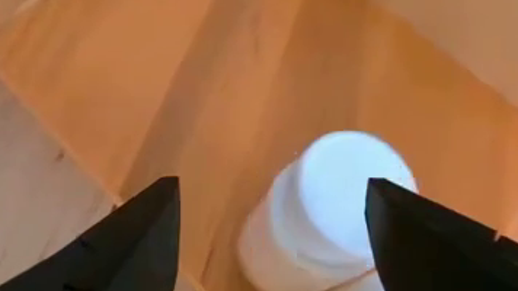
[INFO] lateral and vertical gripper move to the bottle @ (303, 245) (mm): right by 8; down by 21
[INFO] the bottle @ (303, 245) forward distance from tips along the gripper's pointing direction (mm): 11
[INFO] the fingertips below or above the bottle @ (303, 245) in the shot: above
